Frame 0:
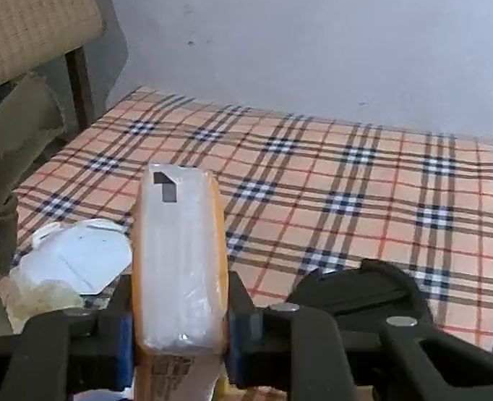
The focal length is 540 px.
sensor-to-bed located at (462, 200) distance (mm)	547
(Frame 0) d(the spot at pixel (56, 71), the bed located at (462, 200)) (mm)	1159
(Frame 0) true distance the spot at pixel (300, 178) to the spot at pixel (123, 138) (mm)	250
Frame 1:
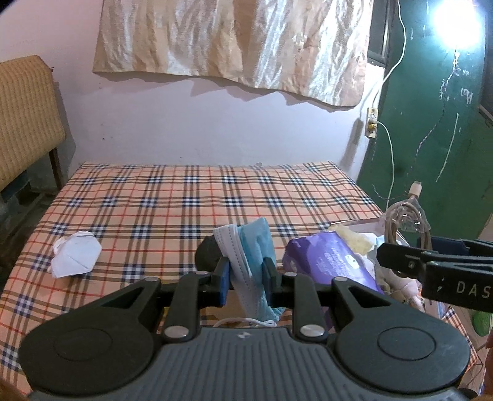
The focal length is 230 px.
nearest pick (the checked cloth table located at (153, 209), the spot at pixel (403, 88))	checked cloth table located at (153, 209)
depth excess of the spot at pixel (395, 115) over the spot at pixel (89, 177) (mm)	366
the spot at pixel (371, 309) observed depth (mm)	65
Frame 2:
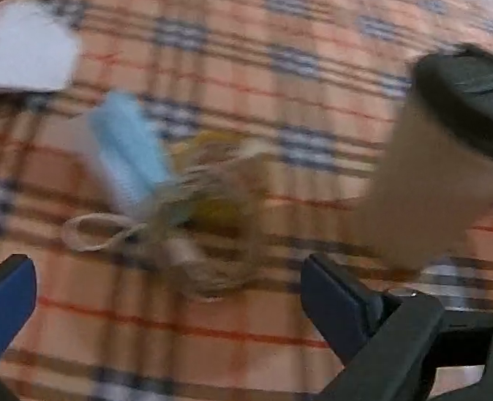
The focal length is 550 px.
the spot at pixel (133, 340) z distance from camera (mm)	255
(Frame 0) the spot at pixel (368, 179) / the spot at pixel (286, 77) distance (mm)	637
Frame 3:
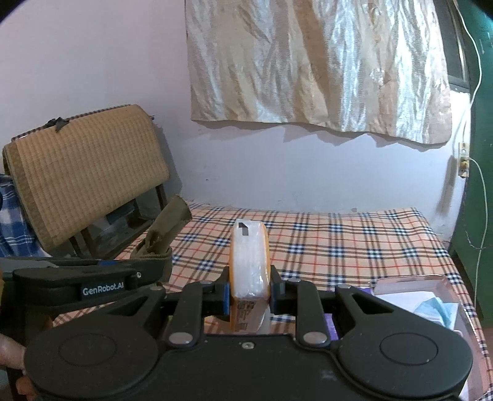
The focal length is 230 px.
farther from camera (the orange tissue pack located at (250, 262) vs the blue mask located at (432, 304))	blue mask
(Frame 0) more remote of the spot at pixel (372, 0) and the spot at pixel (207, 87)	spot at pixel (207, 87)
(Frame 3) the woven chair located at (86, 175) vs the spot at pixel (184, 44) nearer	woven chair located at (86, 175)
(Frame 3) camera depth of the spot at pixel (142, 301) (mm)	79
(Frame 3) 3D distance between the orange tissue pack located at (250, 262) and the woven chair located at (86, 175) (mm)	939
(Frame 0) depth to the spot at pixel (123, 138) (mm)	697
